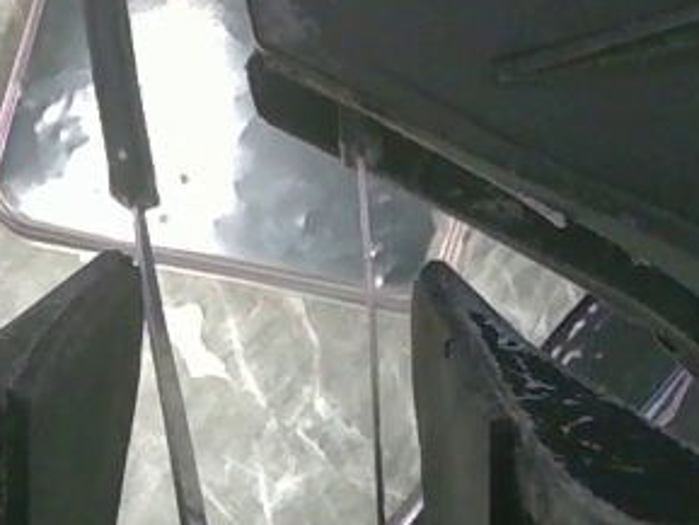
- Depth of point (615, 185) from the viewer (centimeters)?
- Close to 13.7 cm.
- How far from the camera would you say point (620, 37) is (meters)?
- It's roughly 0.135 m from the lens.
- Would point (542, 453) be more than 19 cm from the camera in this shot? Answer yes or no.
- No.
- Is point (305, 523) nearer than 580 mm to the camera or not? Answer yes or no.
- Yes.
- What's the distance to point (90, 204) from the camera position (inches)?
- Its depth is about 14.0 in.
